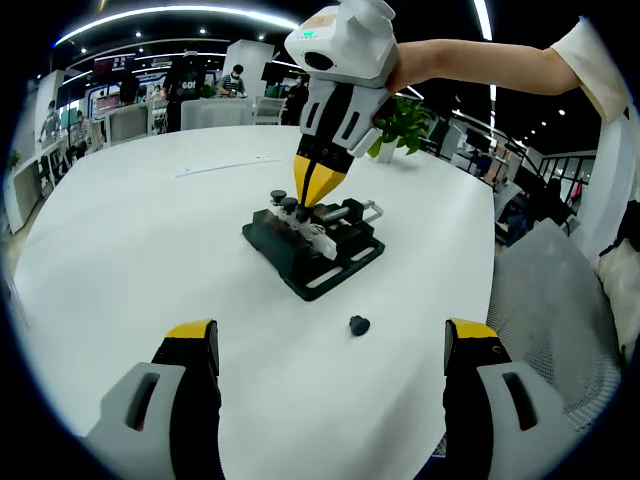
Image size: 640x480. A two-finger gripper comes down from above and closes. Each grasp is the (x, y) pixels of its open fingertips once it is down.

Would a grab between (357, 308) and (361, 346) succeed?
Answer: Yes

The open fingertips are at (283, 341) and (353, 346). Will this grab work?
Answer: No

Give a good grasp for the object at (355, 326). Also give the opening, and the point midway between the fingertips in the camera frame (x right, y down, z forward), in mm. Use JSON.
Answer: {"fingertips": [[338, 325], [377, 328]], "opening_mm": 38, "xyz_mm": [28, 88, 180]}

